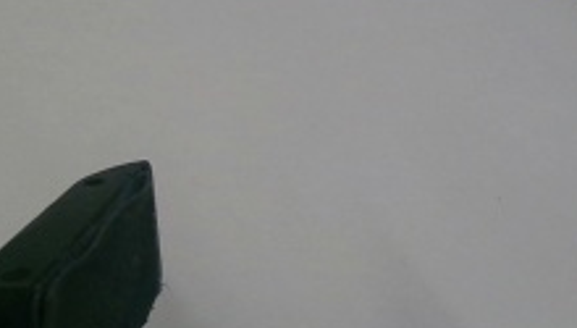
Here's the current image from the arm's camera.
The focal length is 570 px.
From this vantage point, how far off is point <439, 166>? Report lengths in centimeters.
21.8 centimeters

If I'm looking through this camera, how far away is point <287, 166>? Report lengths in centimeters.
19.4 centimeters

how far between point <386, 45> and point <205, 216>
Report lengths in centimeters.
13.9 centimeters

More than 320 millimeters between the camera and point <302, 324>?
nope

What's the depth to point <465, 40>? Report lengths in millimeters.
294 millimeters

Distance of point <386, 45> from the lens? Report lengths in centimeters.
26.6 centimeters

